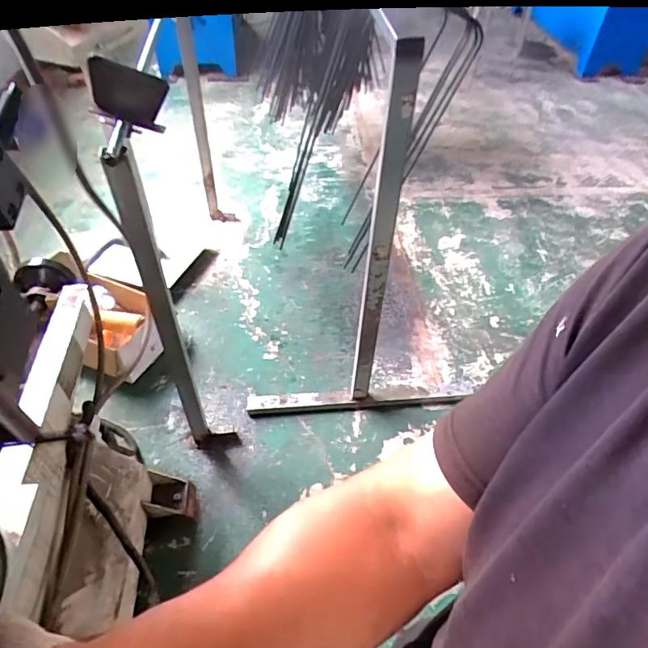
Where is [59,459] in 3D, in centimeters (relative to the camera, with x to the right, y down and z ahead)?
(-57.4, 29.4, 108.2)

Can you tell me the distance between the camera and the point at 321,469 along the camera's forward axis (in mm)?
1625

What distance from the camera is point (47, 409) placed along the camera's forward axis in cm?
108.9

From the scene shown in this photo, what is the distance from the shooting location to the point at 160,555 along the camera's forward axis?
136.9 centimetres

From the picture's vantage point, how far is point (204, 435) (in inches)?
64.55

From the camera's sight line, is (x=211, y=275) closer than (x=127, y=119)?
No

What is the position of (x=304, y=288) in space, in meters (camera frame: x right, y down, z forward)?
(-0.086, -0.153, 2.163)

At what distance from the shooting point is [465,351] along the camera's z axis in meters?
1.952

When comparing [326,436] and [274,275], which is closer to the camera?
[326,436]

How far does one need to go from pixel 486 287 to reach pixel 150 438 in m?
1.467

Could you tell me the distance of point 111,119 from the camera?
0.913 m

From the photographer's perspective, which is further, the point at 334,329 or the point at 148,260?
the point at 334,329

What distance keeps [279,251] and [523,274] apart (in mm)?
1082

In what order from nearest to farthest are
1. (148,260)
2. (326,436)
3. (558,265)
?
(148,260) < (326,436) < (558,265)

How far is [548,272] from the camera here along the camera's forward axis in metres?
2.188

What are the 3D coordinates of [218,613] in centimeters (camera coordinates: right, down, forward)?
(-6.9, 18.9, 32.4)

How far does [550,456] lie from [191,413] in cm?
148.3

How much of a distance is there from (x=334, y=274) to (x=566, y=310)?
193.6cm

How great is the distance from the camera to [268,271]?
7.366 ft

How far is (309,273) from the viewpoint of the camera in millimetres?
2231

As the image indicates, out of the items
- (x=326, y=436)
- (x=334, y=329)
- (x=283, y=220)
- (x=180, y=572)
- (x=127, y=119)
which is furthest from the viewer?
(x=283, y=220)

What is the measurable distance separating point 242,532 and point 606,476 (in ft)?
4.700

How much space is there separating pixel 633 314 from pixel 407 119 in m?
0.822
